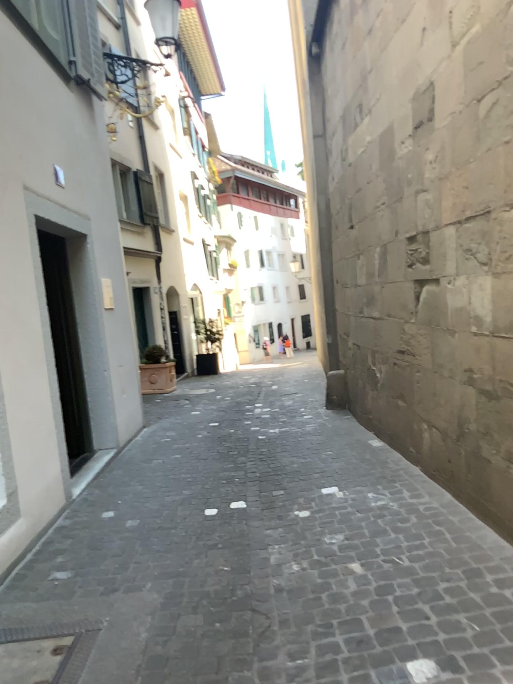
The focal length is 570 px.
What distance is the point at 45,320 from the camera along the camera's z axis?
395 cm

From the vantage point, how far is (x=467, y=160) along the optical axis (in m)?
2.94

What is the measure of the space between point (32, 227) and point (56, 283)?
1.14 meters

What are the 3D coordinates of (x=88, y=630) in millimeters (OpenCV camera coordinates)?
(-717, 1230, 2408)

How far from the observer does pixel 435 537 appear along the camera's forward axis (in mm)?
2943

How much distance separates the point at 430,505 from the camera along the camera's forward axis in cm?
339

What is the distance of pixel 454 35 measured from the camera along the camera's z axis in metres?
3.00

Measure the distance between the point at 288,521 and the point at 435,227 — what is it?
198 centimetres

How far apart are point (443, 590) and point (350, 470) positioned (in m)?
1.87

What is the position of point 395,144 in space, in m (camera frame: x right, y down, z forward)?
(0.98, -1.39, 4.05)

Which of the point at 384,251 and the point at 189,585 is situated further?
the point at 384,251

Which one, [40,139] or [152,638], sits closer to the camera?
[152,638]

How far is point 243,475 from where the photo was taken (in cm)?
450

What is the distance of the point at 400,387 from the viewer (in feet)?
14.1

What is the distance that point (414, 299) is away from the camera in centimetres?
390

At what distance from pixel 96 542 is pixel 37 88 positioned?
3.34 m

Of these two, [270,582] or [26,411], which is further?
[26,411]

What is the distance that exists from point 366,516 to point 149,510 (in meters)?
1.46

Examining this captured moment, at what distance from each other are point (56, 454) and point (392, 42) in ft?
12.1

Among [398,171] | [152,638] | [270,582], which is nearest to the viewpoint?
[152,638]

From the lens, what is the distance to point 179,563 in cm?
300

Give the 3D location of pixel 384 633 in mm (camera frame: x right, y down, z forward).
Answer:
(492, 1134, 2201)

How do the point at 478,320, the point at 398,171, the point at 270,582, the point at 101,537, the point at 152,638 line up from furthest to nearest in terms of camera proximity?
the point at 398,171, the point at 101,537, the point at 478,320, the point at 270,582, the point at 152,638
